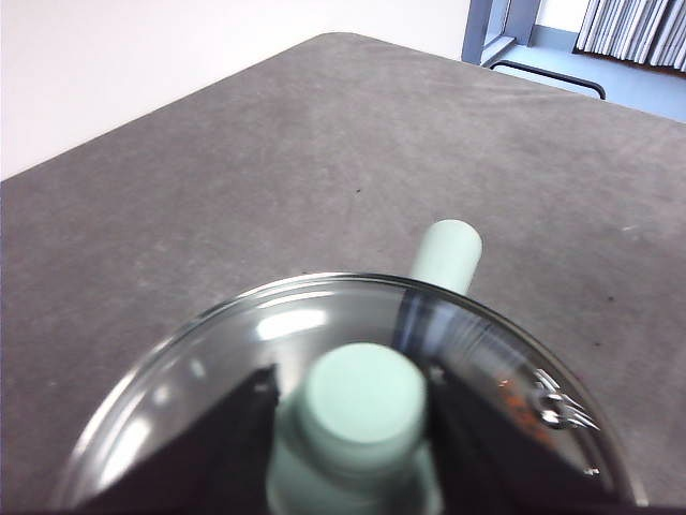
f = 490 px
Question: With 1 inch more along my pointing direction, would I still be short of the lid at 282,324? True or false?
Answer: True

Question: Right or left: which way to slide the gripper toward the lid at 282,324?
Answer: Hmm, left.

